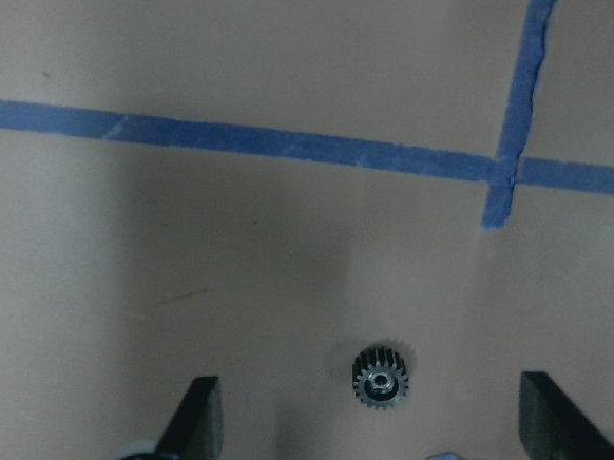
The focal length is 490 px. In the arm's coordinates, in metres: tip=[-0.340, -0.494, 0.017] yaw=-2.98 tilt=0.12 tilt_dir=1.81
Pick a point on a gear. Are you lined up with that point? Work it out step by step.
Gear: at (382, 376)
Going straight down, the gripper lands at: (359, 333)
Gap right in the image ≈ 0.008 m
Gap up in the image ≈ -0.017 m
Image right, in the arm's axes = (cos(yaw), sin(yaw)) = (cos(-2.98), sin(-2.98)) = (-0.987, -0.161)
Image up, in the arm's axes = (-sin(yaw), cos(yaw)) = (0.161, -0.987)
Move = gap right × image right + gap up × image up = 0.008 × (-0.987, -0.161) + (-0.017) × (0.161, -0.987) = (-0.011, 0.015) m
Target = tip + move = (-0.340, -0.494) + (-0.011, 0.015) = (-0.351, -0.479) m
Distance to move = √((-0.011)² + 0.015²) = 0.019 m
Lined up (within 0.02 m)? 0.019 < 0.02, so yes
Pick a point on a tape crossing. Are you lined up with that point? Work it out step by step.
Tape crossing: at (501, 169)
Going straight down, the gripper lands at: (359, 333)
Gap right in the image ≈ 0.052 m
Gap up in the image ≈ 0.064 m
Image right, in the arm's axes = (cos(yaw), sin(yaw)) = (cos(-2.98), sin(-2.98)) = (-0.987, -0.161)
Image up, in the arm's axes = (-sin(yaw), cos(yaw)) = (0.161, -0.987)
Move = gap right × image right + gap up × image up = 0.052 × (-0.987, -0.161) + 0.064 × (0.161, -0.987) = (-0.041, -0.072) m
Target = tip + move = (-0.340, -0.494) + (-0.041, -0.072) = (-0.381, -0.566) m
Distance to move = √((-0.041)² + (-0.072)²) = 0.083 m
Lined up (within 0.02 m)? 0.083 ≥ 0.02, so no
